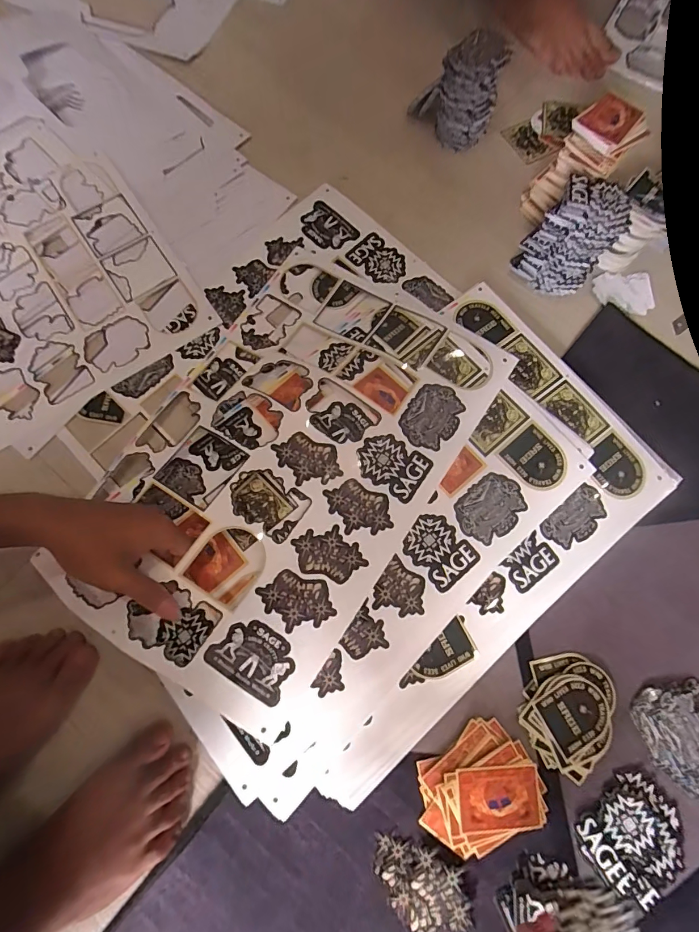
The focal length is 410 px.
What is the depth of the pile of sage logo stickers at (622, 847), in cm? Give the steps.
Opposite edges: (585, 805), (674, 884)
Actual span ≈ 11.1 cm
Apparent span = sqrt((674 - 585)^2 + (884 - 805)^2) = 119 px
Distance = focal length * actual span / apparent span = 410 * 11.1 / 119 = 38.2 cm
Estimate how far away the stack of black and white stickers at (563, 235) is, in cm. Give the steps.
Opposite edges: (614, 183), (535, 290)
Actual span ≈ 16.1 cm
Apparent span = sqrt((614 - 535)^2 + (290 - 183)^2) = 133 px
Distance = focal length * actual span / apparent span = 410 * 16.1 / 133 = 49.6 cm
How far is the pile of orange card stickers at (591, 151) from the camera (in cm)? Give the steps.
Opposite edges: (631, 104), (525, 219)
Actual span ≈ 19.5 cm
Apparent span = sqrt((631 - 525)^2 + (219 - 104)^2) = 156 px
Distance = focal length * actual span / apparent span = 410 * 19.5 / 156 = 51.2 cm
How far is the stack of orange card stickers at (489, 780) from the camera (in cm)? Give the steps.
Opposite edges: (479, 717), (479, 859)
Actual span ≈ 13.4 cm
Apparent span = 859 - 717 = 142 px
Distance = focal length * actual span / apparent span = 410 * 13.4 / 142 = 38.7 cm
